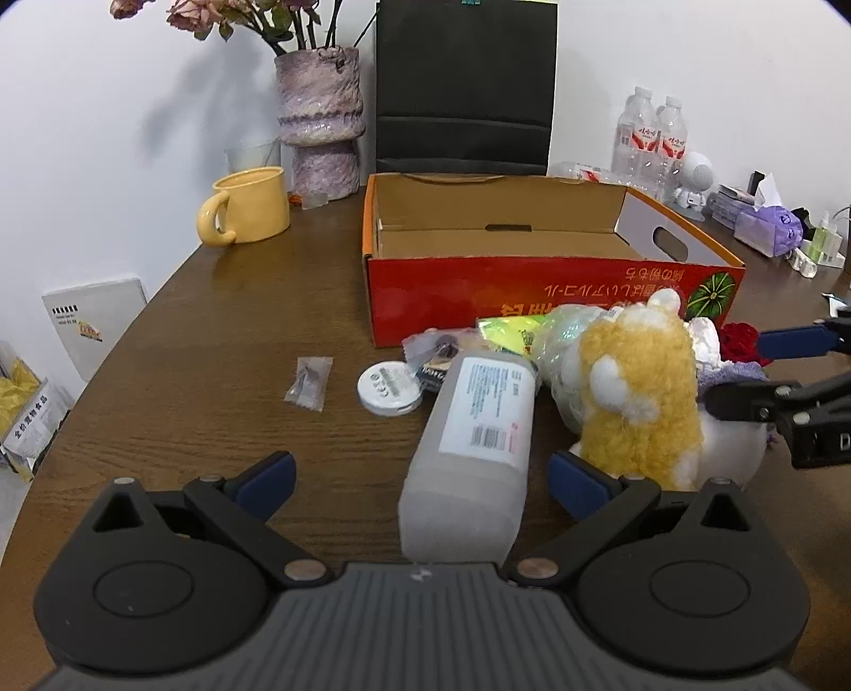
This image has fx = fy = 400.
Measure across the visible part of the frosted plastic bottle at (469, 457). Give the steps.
Physical size ≈ 4.0 cm
Opposite edges: (415, 453), (528, 463)
Size in the image = √((528 − 415)² + (463 − 453)²) = 113 px
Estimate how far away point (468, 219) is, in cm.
45.0
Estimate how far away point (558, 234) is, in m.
0.459
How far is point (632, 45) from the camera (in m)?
0.471
